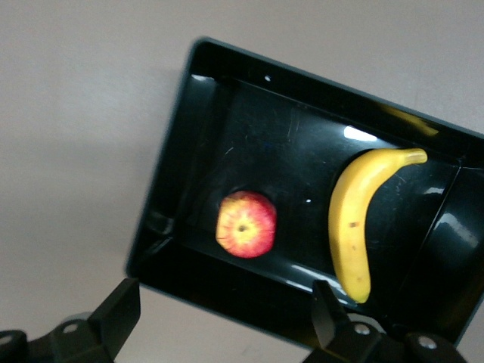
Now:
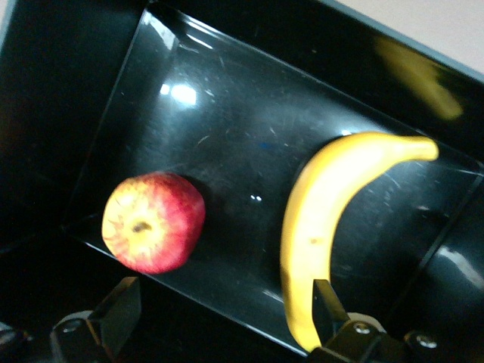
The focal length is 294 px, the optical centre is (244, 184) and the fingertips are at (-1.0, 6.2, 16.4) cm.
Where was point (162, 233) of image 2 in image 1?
[258, 230]
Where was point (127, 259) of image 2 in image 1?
[235, 250]
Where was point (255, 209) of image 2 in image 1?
[307, 208]
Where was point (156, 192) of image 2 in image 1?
[251, 205]
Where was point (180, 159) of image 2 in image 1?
[250, 179]
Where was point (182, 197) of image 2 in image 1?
[266, 206]
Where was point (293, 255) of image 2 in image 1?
[340, 236]
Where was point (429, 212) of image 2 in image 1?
[427, 196]
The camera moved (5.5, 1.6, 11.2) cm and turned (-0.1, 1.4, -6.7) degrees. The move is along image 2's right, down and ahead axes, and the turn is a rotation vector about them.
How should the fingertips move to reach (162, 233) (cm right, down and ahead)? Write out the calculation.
In image 1: (258, 230)
Lens distortion: small
Corrected for the turn = (258, 230) rotated by (0.1, -1.4, 6.7) degrees = (245, 230)
Disparity in x = 245 - 162 = 83 px
Pixels from centre = 245 - 244 = 1 px
Depth = (focal length × move right - pixels from centre × move ahead) / disparity = (294 × 5.5 - 1 × 11.2) / 83 = (1617 - 11.2) / 83 = 1605.8 / 83 = 19.3 cm
Right of the camera = (x - centre x) × depth / focal length = (162 - 244) × 19.3 / 294 = -5.4 cm
Down from the camera = (y - centre y) × depth / focal length = (233 - 184) × 19.3 / 294 = 3.2 cm
From the fingertips = (right, down, depth) - fingertips = (-5.4, 3.2, 19.3) - (-1.0, 6.2, 16.4) = (-4.4, -3.0, 2.9) cm
Between the fingers? no
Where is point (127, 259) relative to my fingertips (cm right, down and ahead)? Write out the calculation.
In image 1: (235, 250)
Lens distortion: small
Corrected for the turn = (235, 250) rotated by (0.1, -1.4, 6.7) degrees = (220, 248)
Disparity in x = 220 - 127 = 93 px
Pixels from centre = 220 - 244 = -24 px
Depth = (focal length × move right - pixels from centre × move ahead) / disparity = (294 × 5.5 - (-24) × 11.2) / 93 = (1617 - (-268.8)) / 93 = 1885.8 / 93 = 20.3 cm
Right of the camera = (x - centre x) × depth / focal length = (127 - 244) × 20.3 / 294 = -8.1 cm
Down from the camera = (y - centre y) × depth / focal length = (259 - 184) × 20.3 / 294 = 5.2 cm
From the fingertips = (right, down, depth) - fingertips = (-8.1, 5.2, 20.3) - (-1.0, 6.2, 16.4) = (-7.1, -1.0, 3.9) cm
Between the fingers? no
